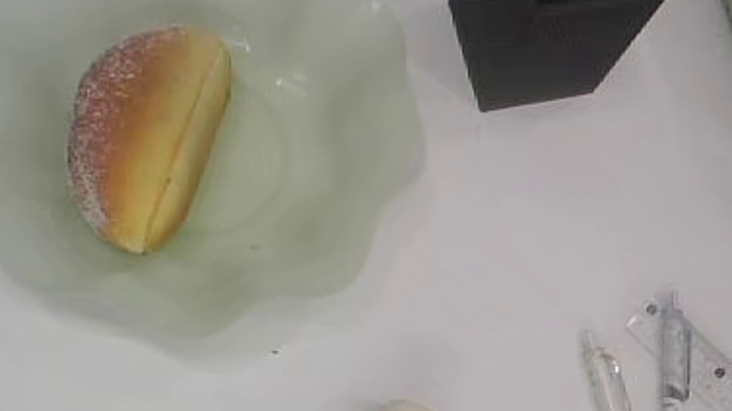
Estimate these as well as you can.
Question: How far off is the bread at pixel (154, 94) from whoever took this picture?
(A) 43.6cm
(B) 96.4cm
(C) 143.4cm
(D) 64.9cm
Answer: (A)

